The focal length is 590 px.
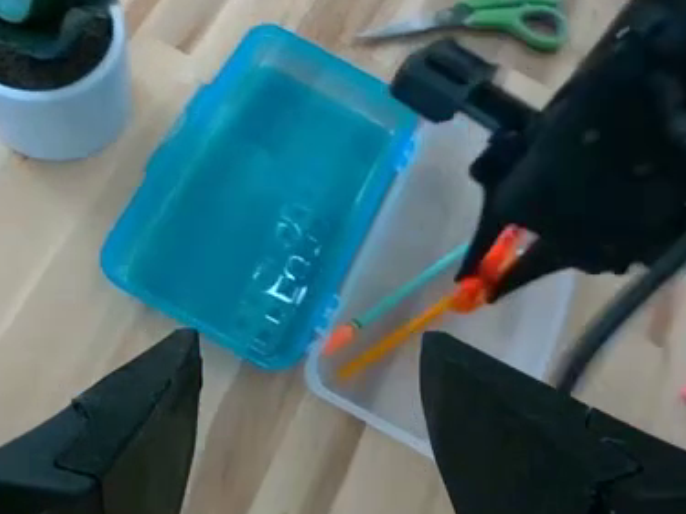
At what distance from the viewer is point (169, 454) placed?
79 millimetres

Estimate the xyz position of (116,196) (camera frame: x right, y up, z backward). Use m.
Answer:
(-0.149, 0.040, -0.372)

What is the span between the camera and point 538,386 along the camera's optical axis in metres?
0.086

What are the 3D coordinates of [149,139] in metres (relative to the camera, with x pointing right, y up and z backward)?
(-0.132, 0.080, -0.391)

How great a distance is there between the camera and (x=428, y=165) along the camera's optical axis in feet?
1.443

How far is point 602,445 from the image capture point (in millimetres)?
69

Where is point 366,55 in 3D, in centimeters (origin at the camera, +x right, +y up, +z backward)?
(1.7, 15.5, -46.2)

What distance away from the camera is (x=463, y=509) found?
9.1cm

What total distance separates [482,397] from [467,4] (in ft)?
1.558

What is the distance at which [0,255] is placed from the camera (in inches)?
13.40

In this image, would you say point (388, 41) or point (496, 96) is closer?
point (496, 96)

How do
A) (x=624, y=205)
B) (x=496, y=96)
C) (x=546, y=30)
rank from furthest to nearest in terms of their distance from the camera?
(x=546, y=30) > (x=496, y=96) > (x=624, y=205)

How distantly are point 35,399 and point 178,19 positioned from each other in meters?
0.285

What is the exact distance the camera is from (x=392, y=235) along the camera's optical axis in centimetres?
41.6

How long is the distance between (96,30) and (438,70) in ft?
0.659

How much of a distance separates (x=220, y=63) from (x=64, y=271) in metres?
0.188

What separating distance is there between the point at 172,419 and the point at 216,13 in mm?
419

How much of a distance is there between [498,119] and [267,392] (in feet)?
0.666

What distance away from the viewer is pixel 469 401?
0.290 ft

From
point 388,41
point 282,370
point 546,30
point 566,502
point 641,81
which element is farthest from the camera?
point 546,30

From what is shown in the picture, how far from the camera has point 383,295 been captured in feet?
1.313

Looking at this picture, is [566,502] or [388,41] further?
[388,41]

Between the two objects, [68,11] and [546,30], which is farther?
[546,30]
